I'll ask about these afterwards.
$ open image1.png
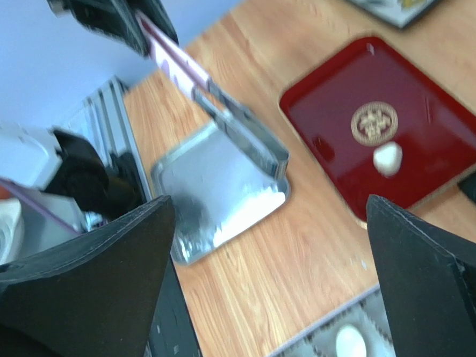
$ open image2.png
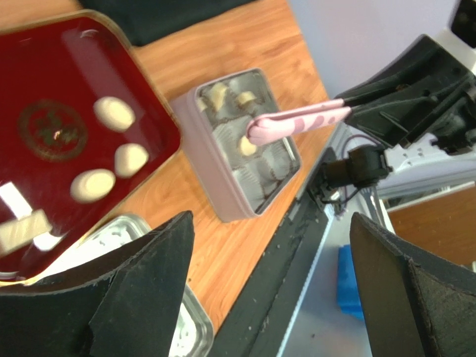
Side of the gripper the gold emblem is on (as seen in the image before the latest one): right
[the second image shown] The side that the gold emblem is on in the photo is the left.
